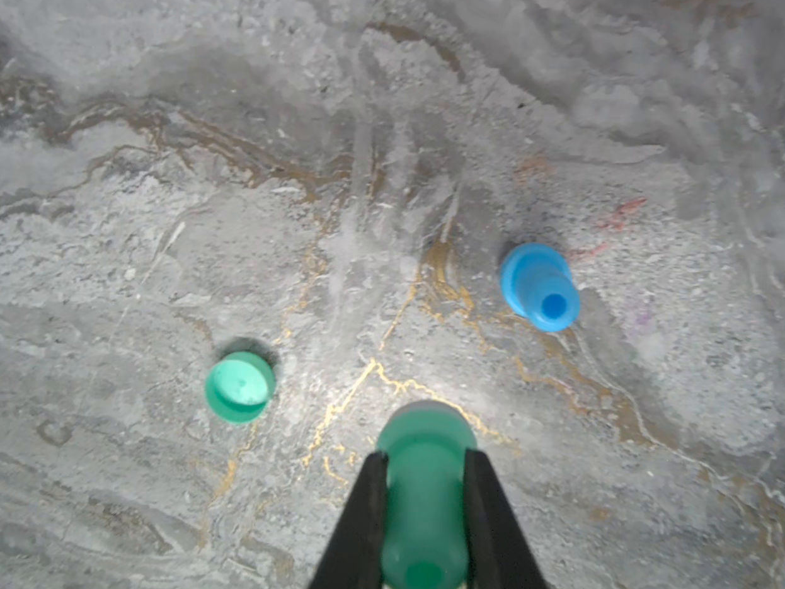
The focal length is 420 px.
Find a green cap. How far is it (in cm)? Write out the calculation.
Pixel: (238, 387)
Opposite edges: (219, 418), (259, 355)
Apparent size = sqrt((259 - 219)**2 + (418 - 355)**2) = 75 px
True size ~ 3.0 cm
Distance from the camera = focal length * true size / apparent size = 420 * 3.0 / 75 = 16.8 cm
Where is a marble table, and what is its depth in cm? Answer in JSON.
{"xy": [695, 390], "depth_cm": 17.7}
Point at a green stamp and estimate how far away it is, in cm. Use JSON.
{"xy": [424, 514], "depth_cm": 7.7}
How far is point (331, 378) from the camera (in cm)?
17.7
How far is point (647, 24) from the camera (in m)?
0.153
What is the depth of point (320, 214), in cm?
16.6
